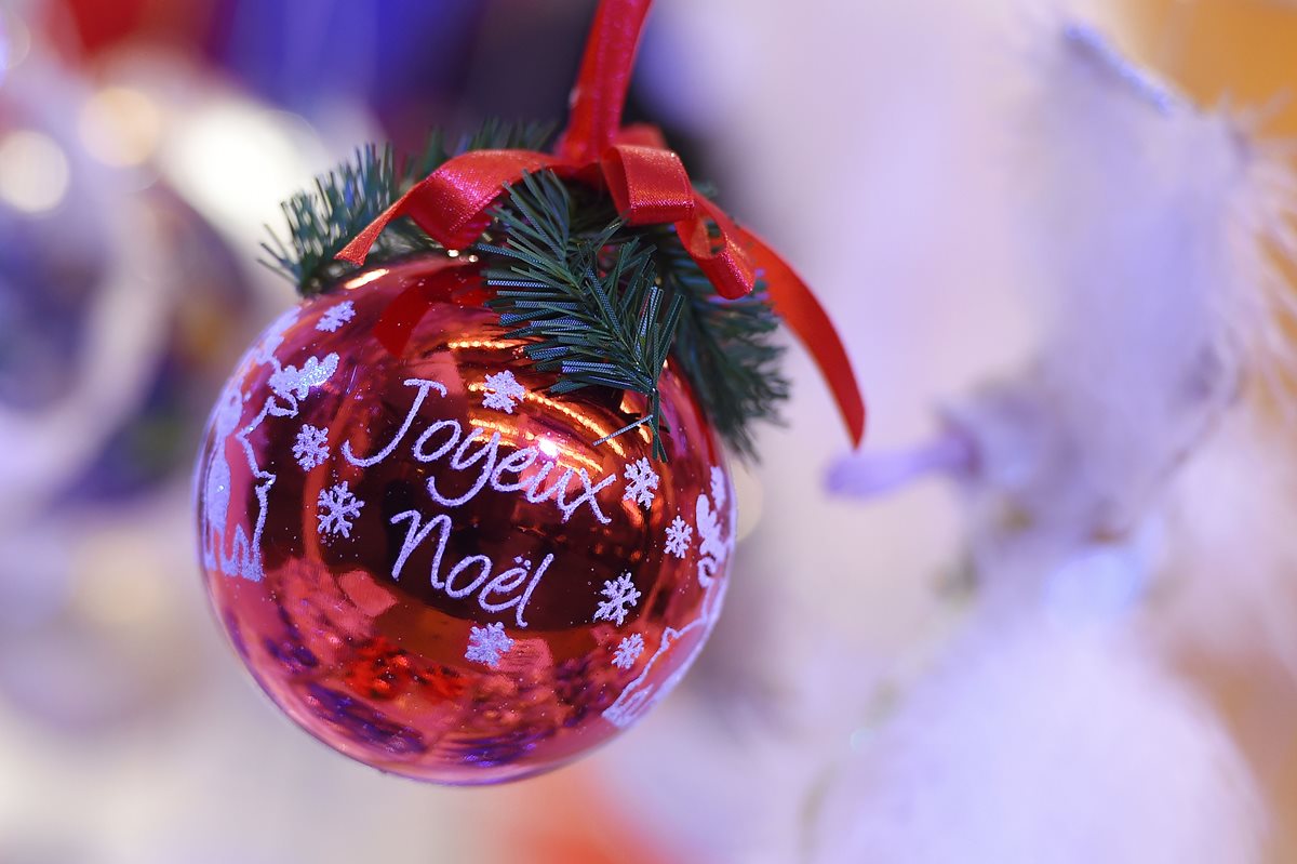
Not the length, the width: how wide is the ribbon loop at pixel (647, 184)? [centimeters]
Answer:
1.6 cm.
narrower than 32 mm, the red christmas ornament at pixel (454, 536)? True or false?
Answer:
False.
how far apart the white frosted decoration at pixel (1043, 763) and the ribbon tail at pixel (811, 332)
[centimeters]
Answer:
11.6 cm.
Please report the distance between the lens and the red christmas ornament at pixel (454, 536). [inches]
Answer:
6.6 in.
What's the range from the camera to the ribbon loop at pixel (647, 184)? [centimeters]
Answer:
17.8 cm.
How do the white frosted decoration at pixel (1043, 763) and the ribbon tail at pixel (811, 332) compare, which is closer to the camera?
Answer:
The ribbon tail.
